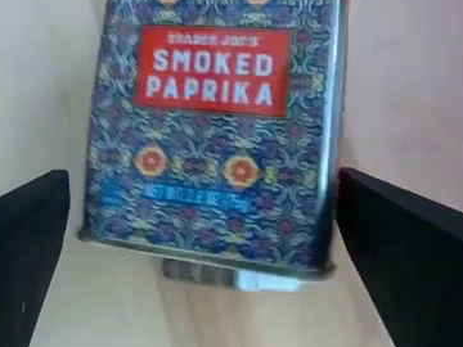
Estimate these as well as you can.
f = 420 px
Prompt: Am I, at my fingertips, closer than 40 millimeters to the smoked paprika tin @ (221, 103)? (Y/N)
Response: Y.

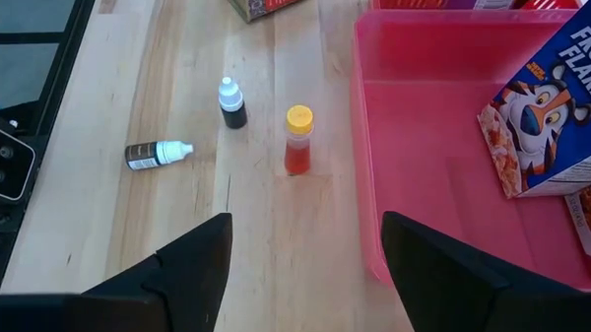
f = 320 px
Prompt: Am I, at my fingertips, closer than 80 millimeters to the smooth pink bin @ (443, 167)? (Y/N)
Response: N.

